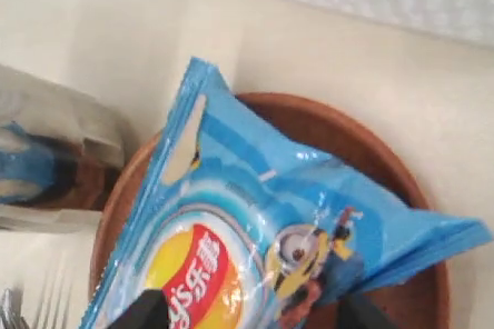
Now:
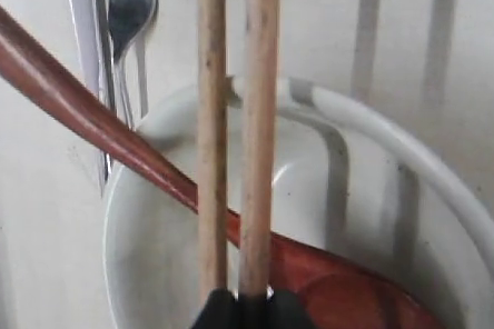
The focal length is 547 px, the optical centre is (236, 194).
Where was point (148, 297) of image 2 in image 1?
out of view
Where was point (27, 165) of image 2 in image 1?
out of view
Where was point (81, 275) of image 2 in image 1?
out of view
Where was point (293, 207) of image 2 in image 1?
out of view
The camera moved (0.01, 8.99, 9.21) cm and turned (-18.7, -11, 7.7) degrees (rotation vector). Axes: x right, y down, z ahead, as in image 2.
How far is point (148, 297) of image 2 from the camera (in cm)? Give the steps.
Match in image 1: out of view, so can't triangulate
Estimated depth ~ 18.4 cm
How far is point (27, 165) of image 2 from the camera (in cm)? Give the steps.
Match in image 1: out of view, so can't triangulate
Estimated depth ~ 29.0 cm
